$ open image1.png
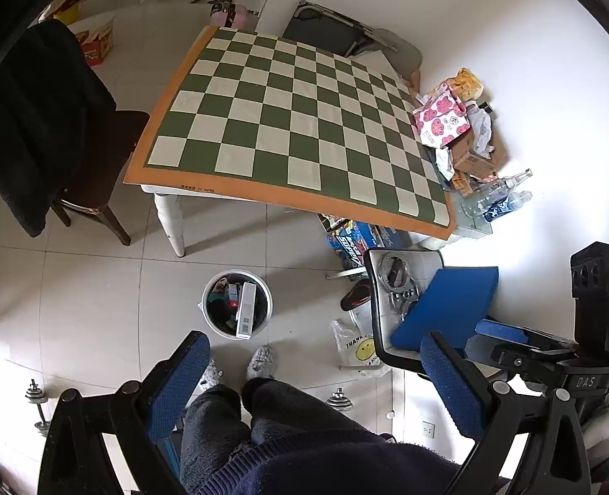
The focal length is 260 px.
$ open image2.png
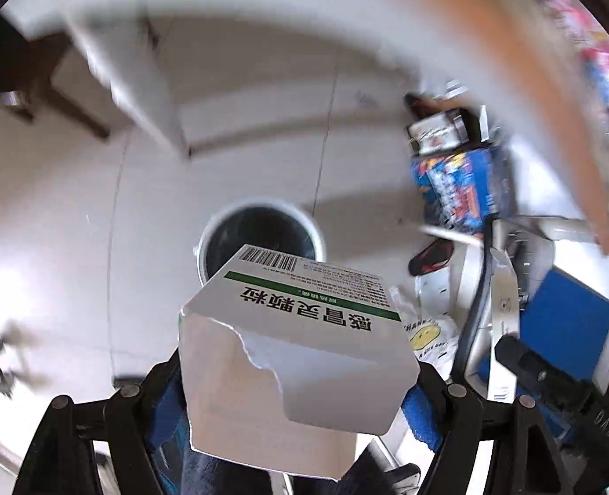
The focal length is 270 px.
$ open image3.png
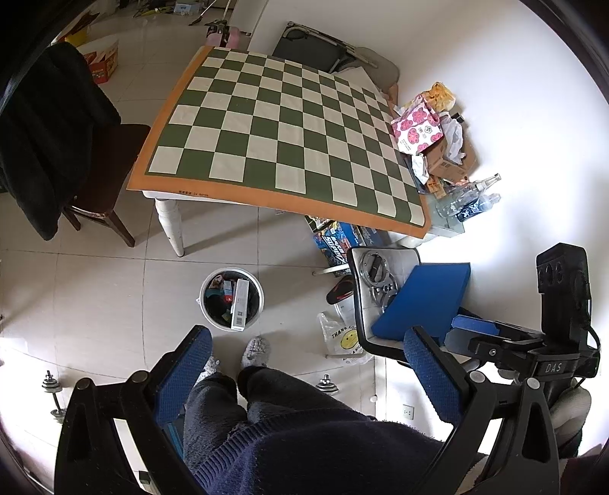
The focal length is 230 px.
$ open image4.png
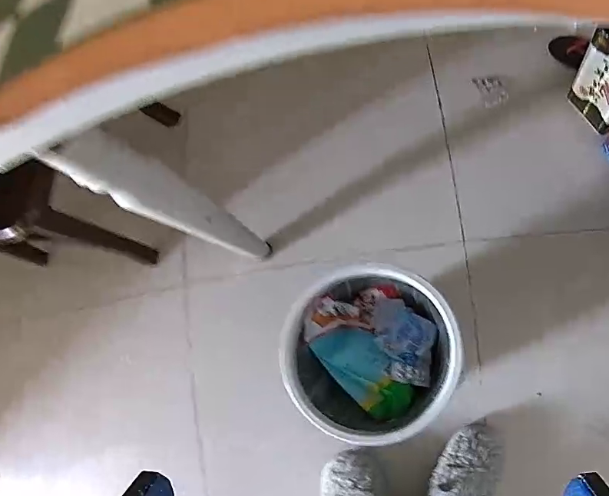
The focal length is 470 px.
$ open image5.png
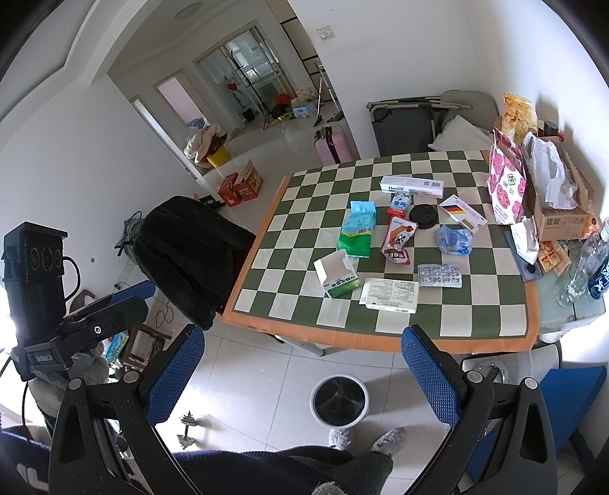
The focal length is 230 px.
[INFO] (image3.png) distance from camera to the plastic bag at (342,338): 118.4 cm
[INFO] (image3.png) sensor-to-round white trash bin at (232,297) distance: 87.6 cm
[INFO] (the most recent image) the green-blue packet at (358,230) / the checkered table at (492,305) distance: 40.4 cm
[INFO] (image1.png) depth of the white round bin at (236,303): 87.7 cm
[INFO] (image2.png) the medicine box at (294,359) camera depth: 6.7 cm
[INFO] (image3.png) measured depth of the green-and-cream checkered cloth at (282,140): 54.9 cm
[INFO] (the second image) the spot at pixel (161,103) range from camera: 30.3 cm
